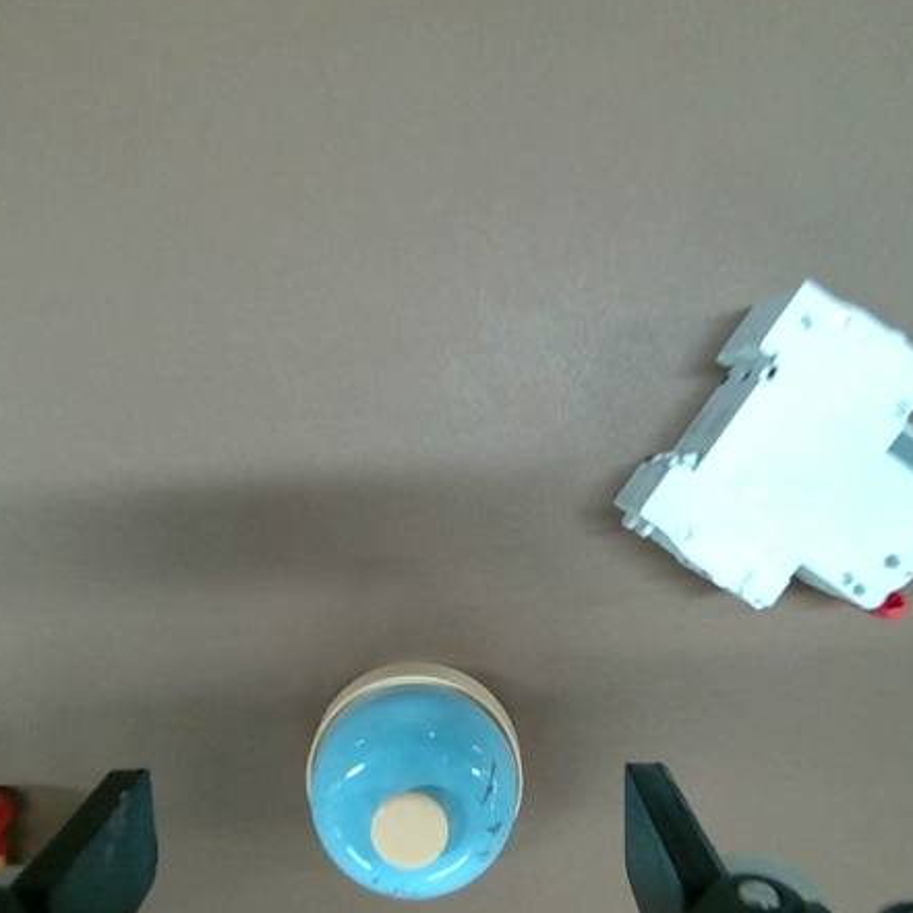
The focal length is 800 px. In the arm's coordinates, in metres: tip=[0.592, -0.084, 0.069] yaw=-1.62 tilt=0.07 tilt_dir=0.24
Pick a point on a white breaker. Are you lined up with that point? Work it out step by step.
White breaker: pixel (802, 475)
Spot straight below the gripper: (404, 699)
Gap right in the picture ≈ 0.103 m
Gap up in the picture ≈ 0.060 m
Picture right, in the arm's axes = (cos(yaw), sin(yaw)) = (cos(-1.62), sin(-1.62)) = (-0.049, -0.999)
Picture up, in the arm's axes = (-sin(yaw), cos(yaw)) = (0.999, -0.049)
Move = gap right × picture right + gap up × picture up = 0.103 × (-0.049, -0.999) + 0.060 × (0.999, -0.049) = (0.055, -0.106) m
New position = tip + move = (0.592, -0.084) + (0.055, -0.106) = (0.647, -0.190) m
Distance to move = √(0.055² + (-0.106)²) = 0.119 m
Lined up (within 0.02 m)? 0.119 ≥ 0.02, so no
